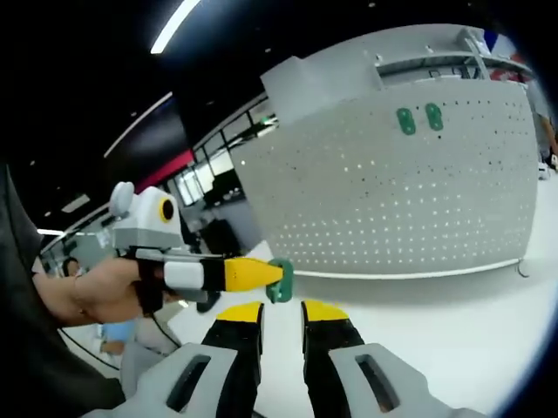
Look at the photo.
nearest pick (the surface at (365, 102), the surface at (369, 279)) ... the surface at (365, 102)
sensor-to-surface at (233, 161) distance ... 45 cm
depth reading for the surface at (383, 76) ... 161 cm
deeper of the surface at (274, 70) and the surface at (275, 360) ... the surface at (274, 70)
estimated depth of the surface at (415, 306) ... 25 cm
